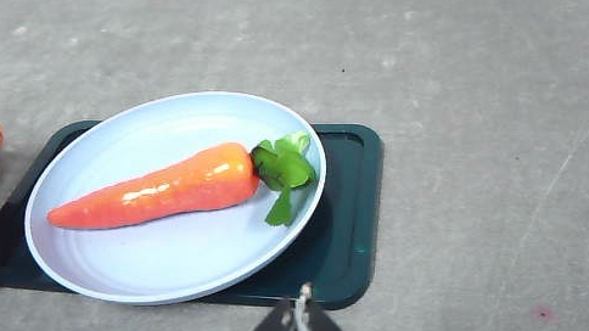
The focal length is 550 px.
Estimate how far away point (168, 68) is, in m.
0.52
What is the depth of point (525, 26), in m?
0.50
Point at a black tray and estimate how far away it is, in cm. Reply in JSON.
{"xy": [330, 256], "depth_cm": 33.7}
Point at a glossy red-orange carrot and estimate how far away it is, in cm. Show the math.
Location: (217, 178)
Endpoints: (78, 228), (252, 165)
Span in pixels = √((252 - 78)² + (228 - 165)²) = 185 px
True span ≈ 12.2 cm
Distance = focal length × true span / span in pixels = 550 × 12.2 / 185 = 36.3 cm
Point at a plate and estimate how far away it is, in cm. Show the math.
Location: (179, 257)
Endpoints: (25, 236), (325, 161)
Span in pixels = √((325 - 25)² + (236 - 161)²) = 309 px
True span ≈ 19.1 cm
Distance = focal length × true span / span in pixels = 550 × 19.1 / 309 = 34.0 cm
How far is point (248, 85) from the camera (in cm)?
48.7
